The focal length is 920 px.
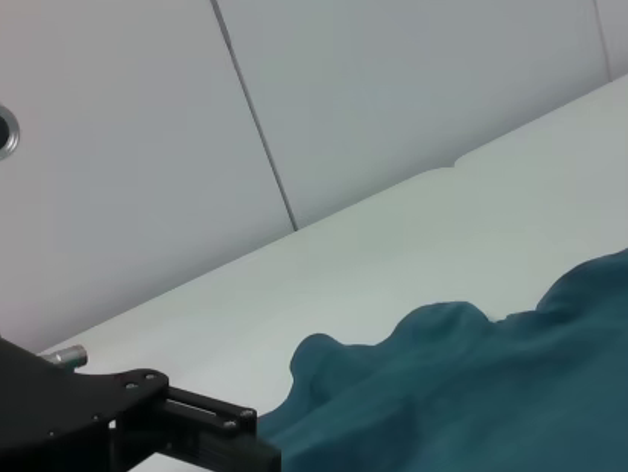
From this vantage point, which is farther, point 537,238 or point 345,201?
point 345,201

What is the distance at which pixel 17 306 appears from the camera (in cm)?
81.7

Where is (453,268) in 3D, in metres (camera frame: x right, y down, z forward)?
(0.102, 0.024, 0.665)

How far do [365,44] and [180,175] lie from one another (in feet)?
0.70

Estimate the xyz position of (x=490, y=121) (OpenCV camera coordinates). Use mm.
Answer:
(180, -117, 936)

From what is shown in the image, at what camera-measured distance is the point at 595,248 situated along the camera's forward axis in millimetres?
614

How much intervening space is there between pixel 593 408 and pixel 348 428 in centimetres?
12.4

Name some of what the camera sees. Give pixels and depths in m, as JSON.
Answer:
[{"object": "shirt", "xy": [577, 442], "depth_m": 0.426}]

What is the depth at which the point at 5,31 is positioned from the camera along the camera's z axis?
764mm

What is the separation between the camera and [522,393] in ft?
1.55

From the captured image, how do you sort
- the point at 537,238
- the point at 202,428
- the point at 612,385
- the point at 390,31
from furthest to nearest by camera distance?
the point at 390,31, the point at 537,238, the point at 612,385, the point at 202,428

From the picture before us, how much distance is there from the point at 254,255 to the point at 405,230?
15.6cm

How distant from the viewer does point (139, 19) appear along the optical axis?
797mm

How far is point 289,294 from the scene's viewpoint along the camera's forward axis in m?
0.73

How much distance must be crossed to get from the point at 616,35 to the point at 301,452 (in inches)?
26.45

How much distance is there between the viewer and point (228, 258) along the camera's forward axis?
869 millimetres

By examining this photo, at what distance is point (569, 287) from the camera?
0.54m

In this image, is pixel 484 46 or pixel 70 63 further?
pixel 484 46
